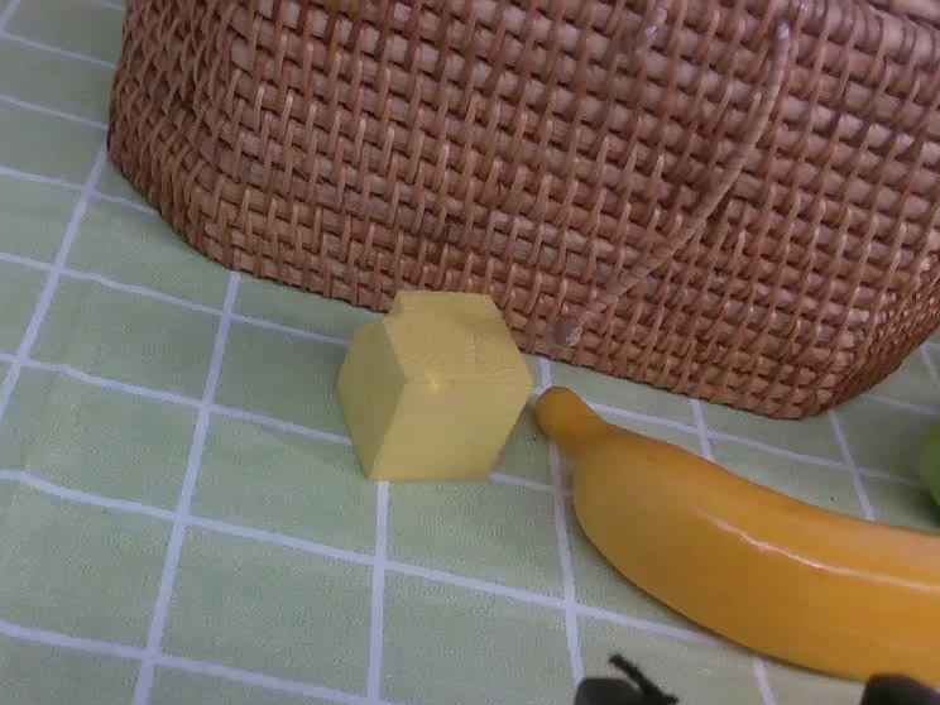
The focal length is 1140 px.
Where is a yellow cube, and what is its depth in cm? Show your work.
Pixel: (435, 380)
Edges: (435, 292), (435, 479)
Apparent size = 479 - 292 = 187 px
Real size ≈ 4.5 cm
Distance = focal length * real size / apparent size = 1140 * 4.5 / 187 = 27.4 cm
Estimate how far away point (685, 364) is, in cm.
32.0
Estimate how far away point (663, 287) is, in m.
0.30
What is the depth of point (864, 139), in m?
0.27
